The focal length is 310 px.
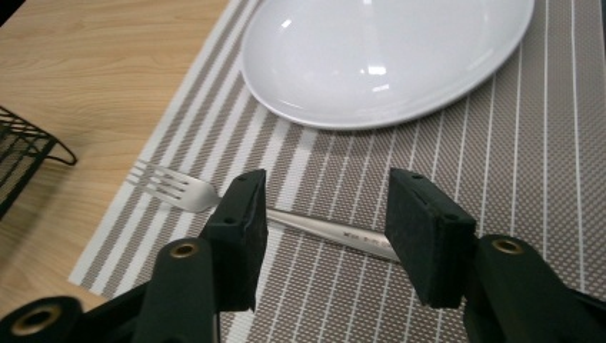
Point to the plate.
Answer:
(386, 55)

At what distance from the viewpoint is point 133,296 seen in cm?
6.4

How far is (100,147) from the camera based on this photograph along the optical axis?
28.0 centimetres

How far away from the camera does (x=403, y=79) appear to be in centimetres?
20.5

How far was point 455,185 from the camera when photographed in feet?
0.54

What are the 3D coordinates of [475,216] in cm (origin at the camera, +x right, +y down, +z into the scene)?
(8.6, 2.3, 15.4)

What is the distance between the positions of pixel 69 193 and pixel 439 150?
0.29 m

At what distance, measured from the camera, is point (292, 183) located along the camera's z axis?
0.20m

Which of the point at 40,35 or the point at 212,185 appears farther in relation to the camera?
the point at 40,35

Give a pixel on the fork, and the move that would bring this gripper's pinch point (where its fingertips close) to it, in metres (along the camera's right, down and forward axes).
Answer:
(175, 189), offset (-0.102, 0.007, 0.113)

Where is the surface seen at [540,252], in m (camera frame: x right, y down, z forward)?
(0.107, 0.036, 0.138)

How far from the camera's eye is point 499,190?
15.6 cm

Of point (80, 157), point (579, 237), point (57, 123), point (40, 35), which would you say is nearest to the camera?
point (579, 237)

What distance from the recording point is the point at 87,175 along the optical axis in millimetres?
268

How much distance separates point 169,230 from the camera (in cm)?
21.2

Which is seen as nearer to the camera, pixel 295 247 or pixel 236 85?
pixel 295 247

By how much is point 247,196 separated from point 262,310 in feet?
0.35

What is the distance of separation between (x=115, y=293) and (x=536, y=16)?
12.84 inches

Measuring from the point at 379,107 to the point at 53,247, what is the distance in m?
0.27
